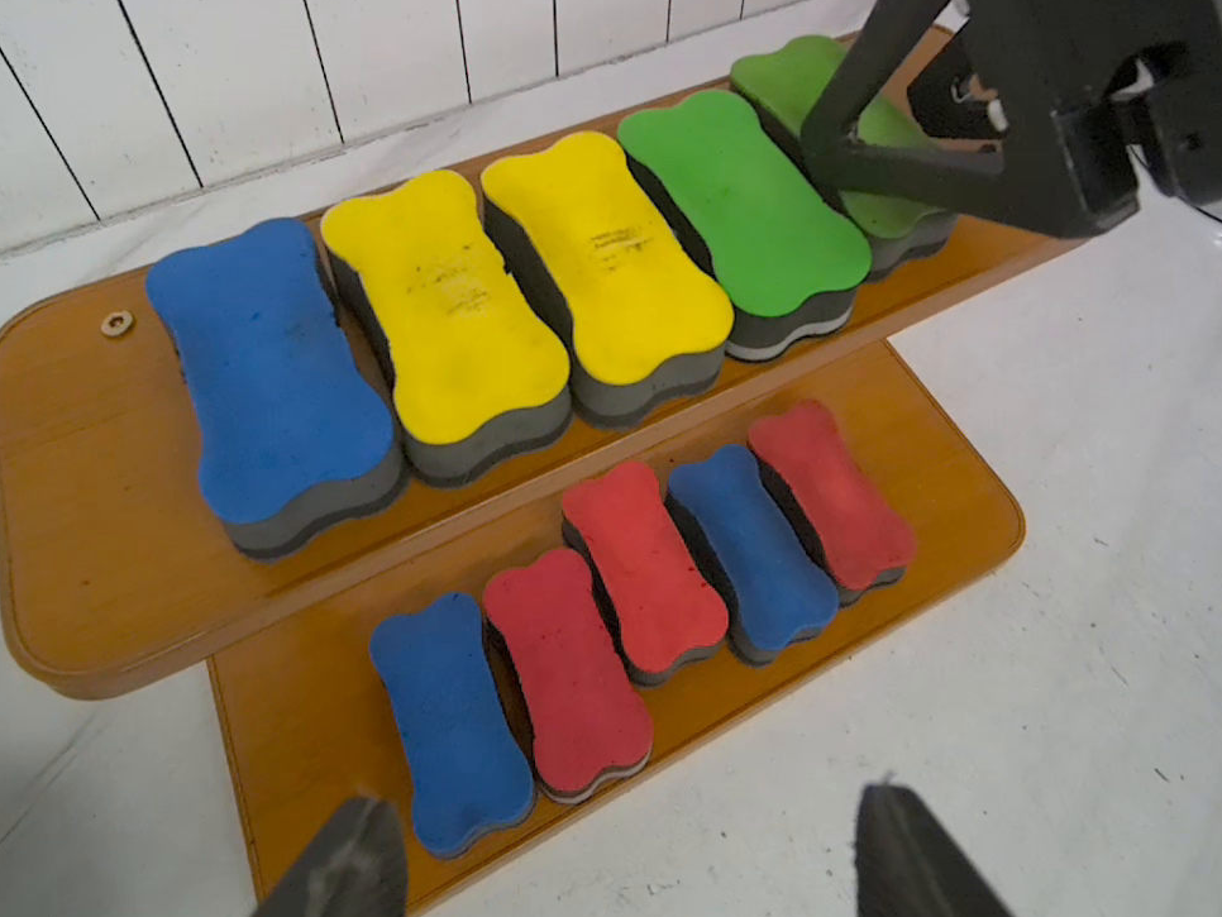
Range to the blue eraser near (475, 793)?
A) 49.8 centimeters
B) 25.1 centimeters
B
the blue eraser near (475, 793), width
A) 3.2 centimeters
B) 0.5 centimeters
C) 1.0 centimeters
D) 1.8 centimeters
A
